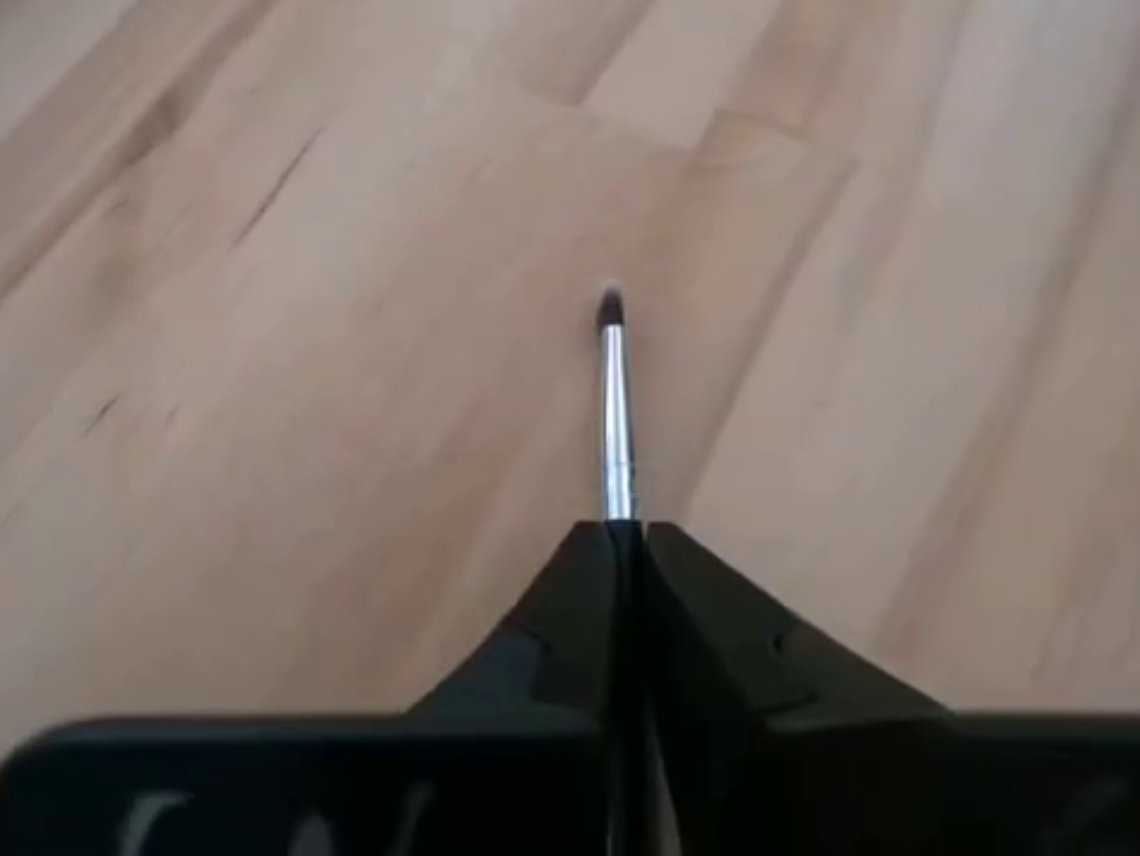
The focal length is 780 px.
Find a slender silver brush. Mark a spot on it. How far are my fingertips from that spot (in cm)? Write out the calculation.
Where the fingertips would meet: pixel (631, 566), depth: about 11.0 cm
Slender silver brush: pixel (619, 436), depth: about 9.5 cm
Ahead = object depth - fingertip depth = 9.5 - 11.0 = -1.5 cm
Right of the fingertips: about -0.3 cm
Down from the fingertips: about -1.8 cm
Distance = sqrt(ahead^2 + right^2 + down^2) = sqrt((-1.5)^2 + (-0.3)^2 + (-1.8)^2) = 2.4 cm
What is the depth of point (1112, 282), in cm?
10.5
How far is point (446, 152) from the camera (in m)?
0.106
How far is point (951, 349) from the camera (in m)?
0.101
